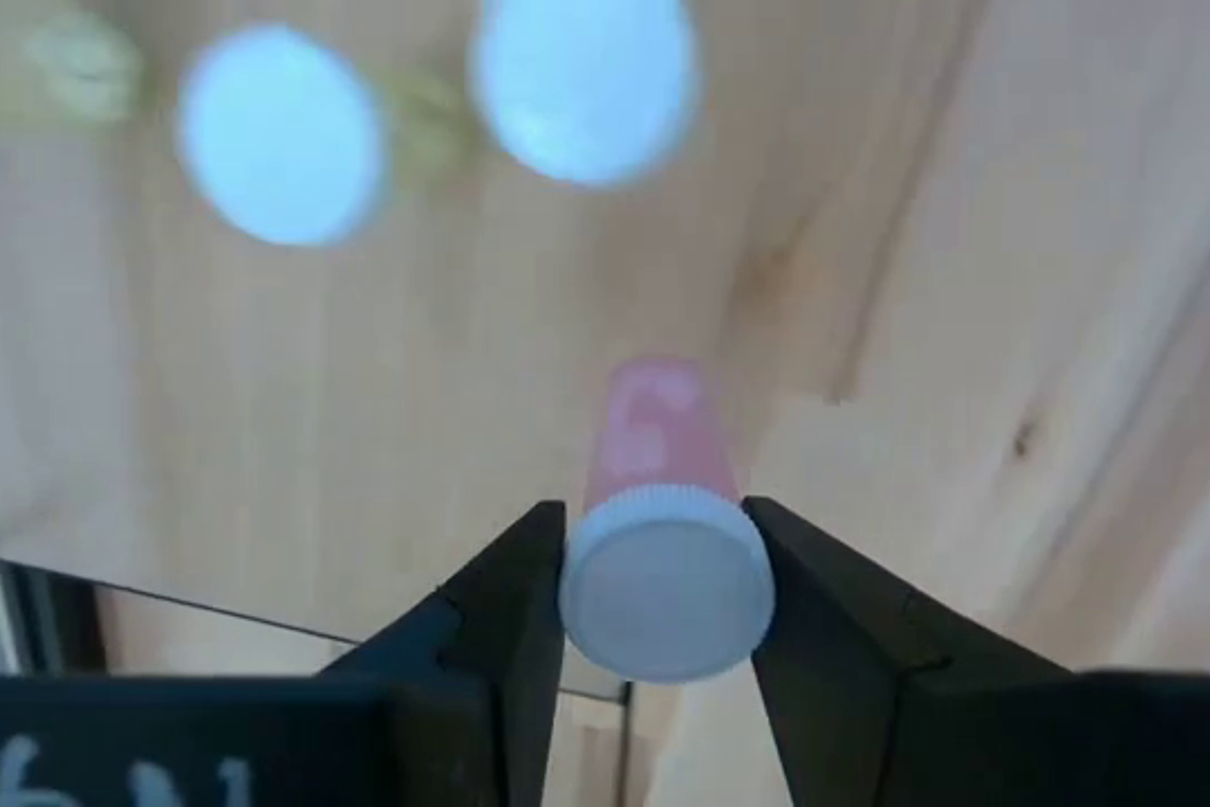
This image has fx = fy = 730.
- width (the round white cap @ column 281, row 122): 28 mm
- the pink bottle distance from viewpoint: 86 mm
